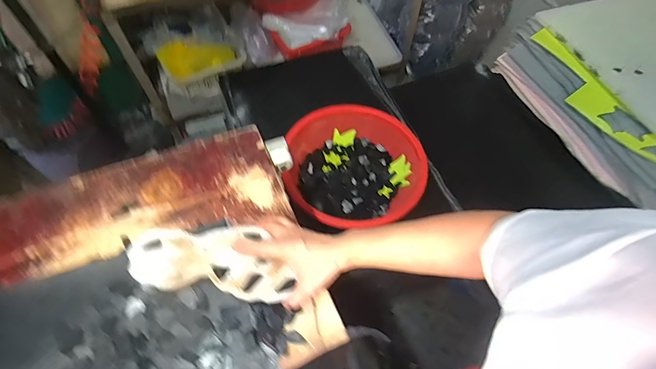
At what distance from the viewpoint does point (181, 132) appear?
1672 mm

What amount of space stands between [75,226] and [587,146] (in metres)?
1.524

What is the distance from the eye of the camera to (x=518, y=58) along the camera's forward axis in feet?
5.179

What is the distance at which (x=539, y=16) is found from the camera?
1436mm

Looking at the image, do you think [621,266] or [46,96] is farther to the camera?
[46,96]

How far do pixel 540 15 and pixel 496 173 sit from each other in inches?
25.49

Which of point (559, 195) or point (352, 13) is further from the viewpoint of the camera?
point (352, 13)

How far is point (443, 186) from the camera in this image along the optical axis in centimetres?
113.5

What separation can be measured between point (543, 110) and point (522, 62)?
0.266 m

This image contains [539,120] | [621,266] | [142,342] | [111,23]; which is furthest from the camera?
[539,120]

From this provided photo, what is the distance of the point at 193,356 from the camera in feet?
1.537

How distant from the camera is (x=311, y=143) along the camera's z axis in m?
1.147

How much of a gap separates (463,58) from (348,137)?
40.37 inches

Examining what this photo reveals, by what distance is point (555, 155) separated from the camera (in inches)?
55.14

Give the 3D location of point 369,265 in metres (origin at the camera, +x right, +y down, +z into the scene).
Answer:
(0.054, 0.103, 0.469)

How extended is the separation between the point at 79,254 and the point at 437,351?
1.183m

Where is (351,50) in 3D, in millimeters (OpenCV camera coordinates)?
(91, -522, 1426)

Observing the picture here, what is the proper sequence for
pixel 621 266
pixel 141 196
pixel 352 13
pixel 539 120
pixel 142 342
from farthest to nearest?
pixel 352 13, pixel 539 120, pixel 141 196, pixel 142 342, pixel 621 266

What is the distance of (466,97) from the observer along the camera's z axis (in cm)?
159.7

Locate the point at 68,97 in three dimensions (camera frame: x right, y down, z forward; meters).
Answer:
(-1.093, -0.366, 1.539)

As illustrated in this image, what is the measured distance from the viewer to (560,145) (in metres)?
1.375

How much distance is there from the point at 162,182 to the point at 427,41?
4.955ft

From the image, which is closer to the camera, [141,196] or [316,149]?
[141,196]
